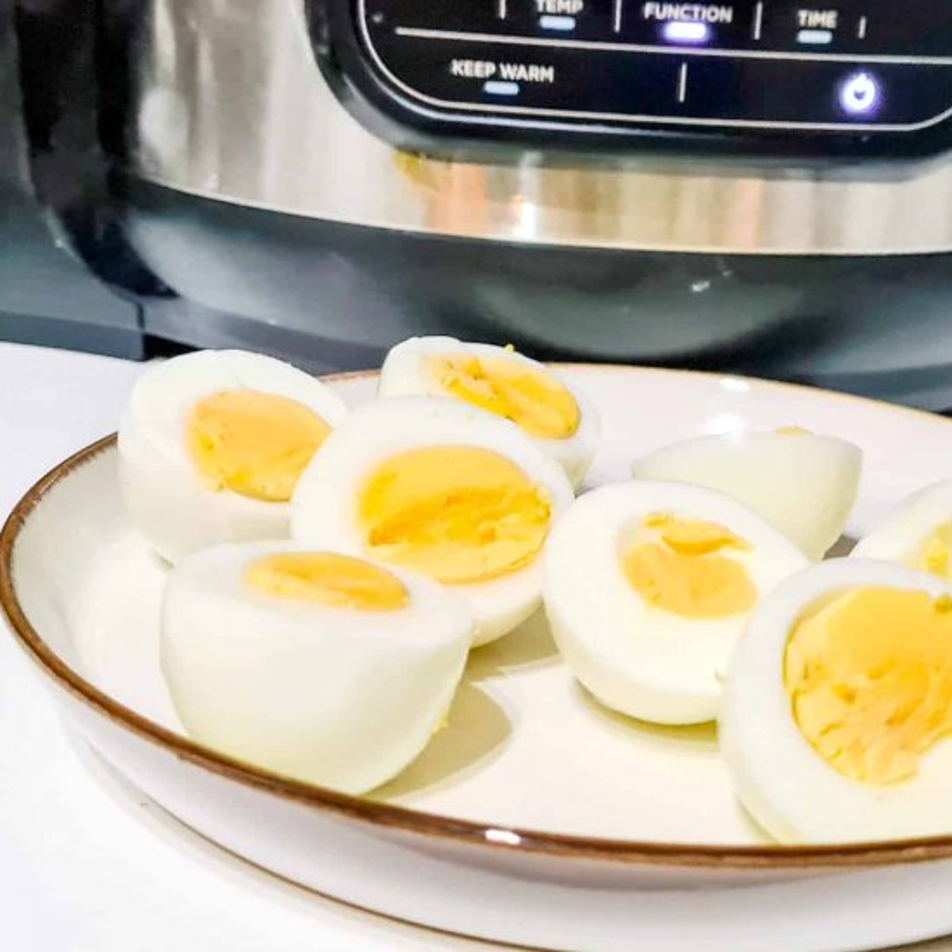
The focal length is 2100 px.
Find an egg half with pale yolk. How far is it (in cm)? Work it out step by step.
Pixel: (310, 660)
Opposite edges: (165, 629), (456, 688)
Apparent size = √((456 − 165)² + (688 − 629)²) = 297 px
True size ≈ 4.6 cm
Distance = focal length × true size / apparent size = 2100 × 4.6 / 297 = 32.5 cm
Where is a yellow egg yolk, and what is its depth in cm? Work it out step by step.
Pixel: (454, 513)
Opposite edges: (359, 504), (547, 523)
Apparent size = √((547 − 359)² + (523 − 504)²) = 189 px
True size ≈ 3.4 cm
Distance = focal length × true size / apparent size = 2100 × 3.4 / 189 = 37.8 cm
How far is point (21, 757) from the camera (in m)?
0.342
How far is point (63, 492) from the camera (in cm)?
40.2
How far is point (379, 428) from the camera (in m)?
0.378
